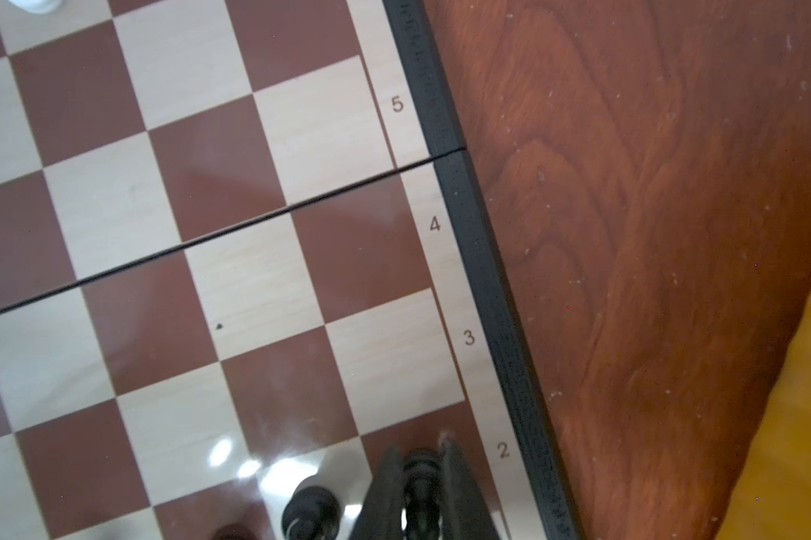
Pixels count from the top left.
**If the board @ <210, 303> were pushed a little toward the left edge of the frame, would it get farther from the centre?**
yes

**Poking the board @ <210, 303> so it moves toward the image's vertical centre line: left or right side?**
left

